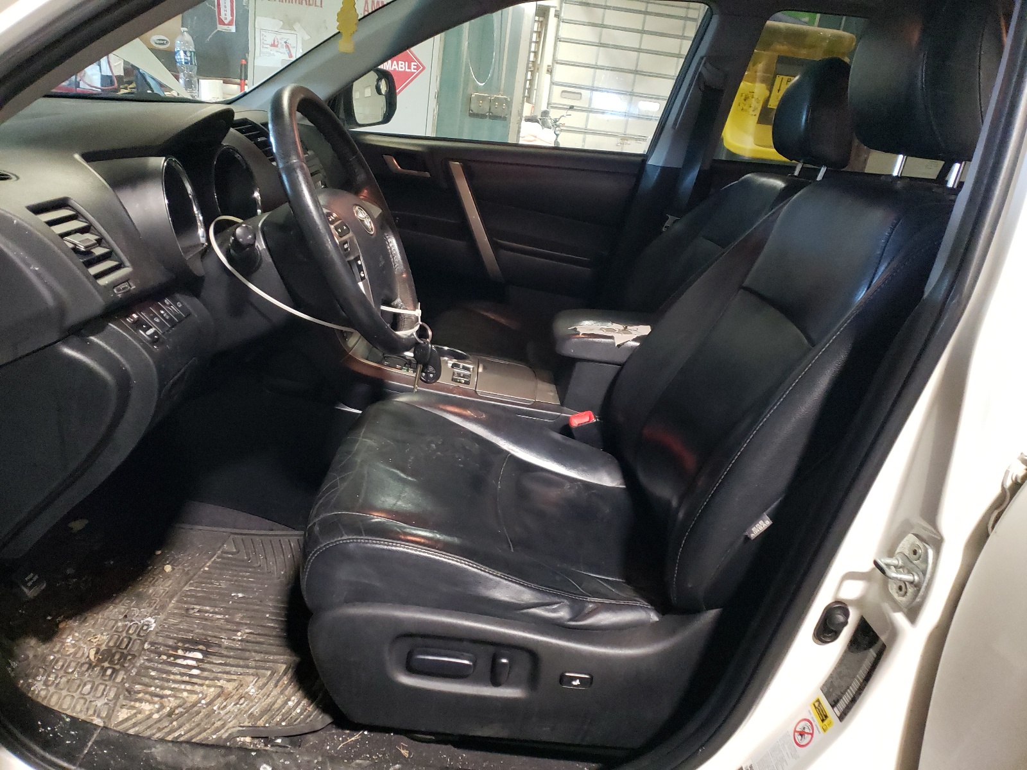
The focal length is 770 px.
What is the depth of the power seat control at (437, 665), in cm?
93.6
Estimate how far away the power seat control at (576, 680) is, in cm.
94.8
